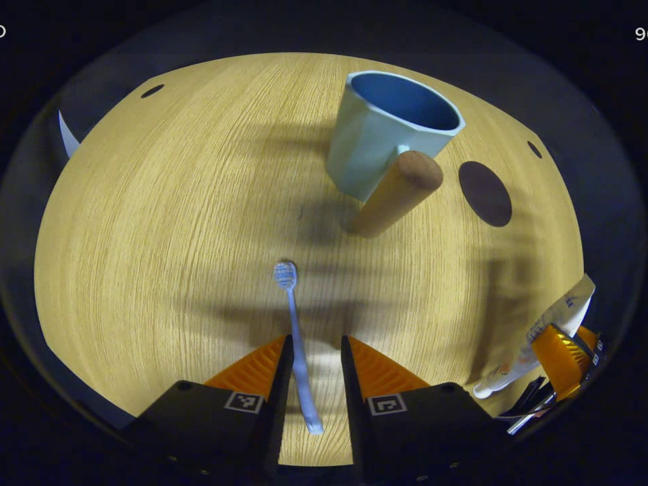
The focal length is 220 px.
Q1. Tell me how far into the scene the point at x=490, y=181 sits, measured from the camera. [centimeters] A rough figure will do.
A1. Roughly 22 cm

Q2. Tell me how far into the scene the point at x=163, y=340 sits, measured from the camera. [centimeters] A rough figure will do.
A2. Roughly 14 cm

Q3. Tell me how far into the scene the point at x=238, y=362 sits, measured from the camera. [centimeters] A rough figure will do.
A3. Roughly 10 cm

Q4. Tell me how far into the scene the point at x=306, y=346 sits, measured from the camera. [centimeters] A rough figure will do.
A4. Roughly 15 cm

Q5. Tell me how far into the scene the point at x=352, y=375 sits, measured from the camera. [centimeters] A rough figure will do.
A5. Roughly 9 cm

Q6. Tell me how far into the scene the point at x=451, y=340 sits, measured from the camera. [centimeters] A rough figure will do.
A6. Roughly 16 cm

